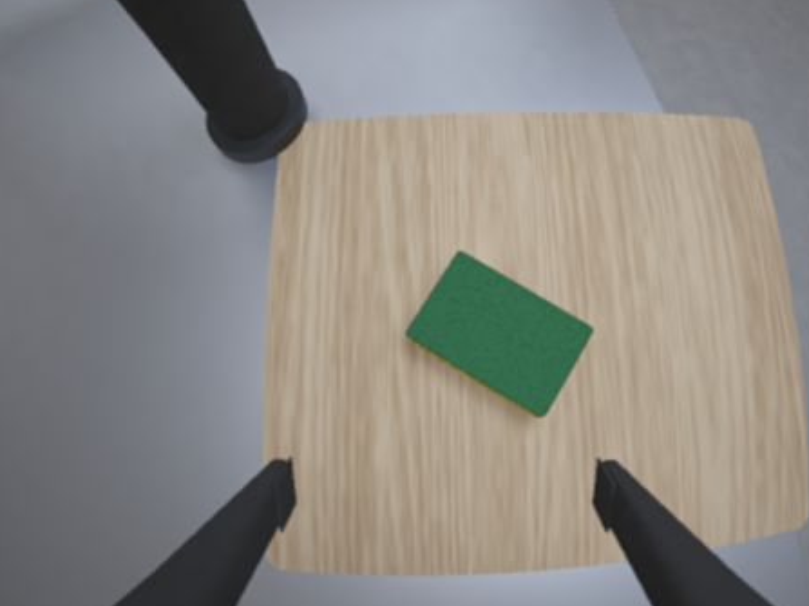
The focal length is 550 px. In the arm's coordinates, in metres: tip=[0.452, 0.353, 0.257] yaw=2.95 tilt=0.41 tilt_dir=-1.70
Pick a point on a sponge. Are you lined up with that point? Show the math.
Sponge: pixel (500, 335)
Where the gripper would land: (454, 449)
Error right in the picture ≈ 0.031 m
Error up in the picture ≈ 0.077 m
Picture right, in the arm's axes = (cos(yaw), sin(yaw)) = (cos(2.95), sin(2.95)) = (-0.982, 0.190)
Picture up, in the arm's axes = (-sin(yaw), cos(yaw)) = (-0.190, -0.982)
Move = error right × picture right + error up × picture up = 0.031 × (-0.982, 0.190) + 0.077 × (-0.190, -0.982) = (-0.045, -0.070) m
New position = tip + move = (0.452, 0.353) + (-0.045, -0.070) = (0.407, 0.283) m
Distance to move = √((-0.045)² + (-0.070)²) = 0.083 m
Lined up (within 0.02 m)? 0.083 ≥ 0.02, so no
